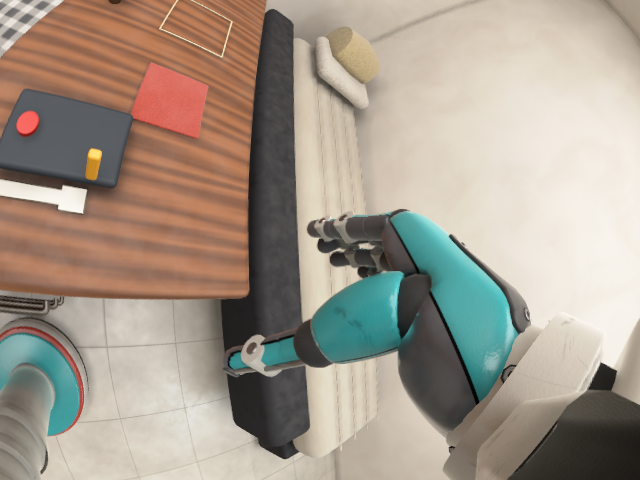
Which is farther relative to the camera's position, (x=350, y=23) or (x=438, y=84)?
(x=350, y=23)

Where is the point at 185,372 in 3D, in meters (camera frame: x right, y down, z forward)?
(-0.569, 0.561, 0.914)

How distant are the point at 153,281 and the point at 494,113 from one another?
62.65 inches

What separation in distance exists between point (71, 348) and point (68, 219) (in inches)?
29.59

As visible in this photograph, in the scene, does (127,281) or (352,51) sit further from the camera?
(352,51)

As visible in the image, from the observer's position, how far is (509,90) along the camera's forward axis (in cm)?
102.5

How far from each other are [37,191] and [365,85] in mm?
1960

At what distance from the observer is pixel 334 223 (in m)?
0.115

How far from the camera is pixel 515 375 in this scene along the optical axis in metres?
0.029

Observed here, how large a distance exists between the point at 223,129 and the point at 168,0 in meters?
0.287

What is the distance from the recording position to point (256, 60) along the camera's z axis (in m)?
0.415

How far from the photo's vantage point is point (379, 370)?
54.76 inches

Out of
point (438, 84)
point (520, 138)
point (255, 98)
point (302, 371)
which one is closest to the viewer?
point (302, 371)

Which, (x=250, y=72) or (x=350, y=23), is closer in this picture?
(x=250, y=72)

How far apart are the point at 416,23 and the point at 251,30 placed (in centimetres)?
177.8

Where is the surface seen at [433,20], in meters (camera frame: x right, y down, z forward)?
(0.829, -1.603, 1.317)

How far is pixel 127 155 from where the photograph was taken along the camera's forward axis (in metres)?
0.230

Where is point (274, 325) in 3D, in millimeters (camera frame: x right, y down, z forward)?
(-141, 266, 779)

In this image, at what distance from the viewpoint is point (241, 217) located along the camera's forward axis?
34.9cm

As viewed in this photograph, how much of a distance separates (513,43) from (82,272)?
2034 millimetres

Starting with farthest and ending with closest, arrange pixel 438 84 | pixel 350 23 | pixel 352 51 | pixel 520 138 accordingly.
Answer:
pixel 350 23, pixel 438 84, pixel 352 51, pixel 520 138

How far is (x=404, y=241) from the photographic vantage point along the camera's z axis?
0.233 feet

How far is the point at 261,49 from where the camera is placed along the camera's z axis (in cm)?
98.7
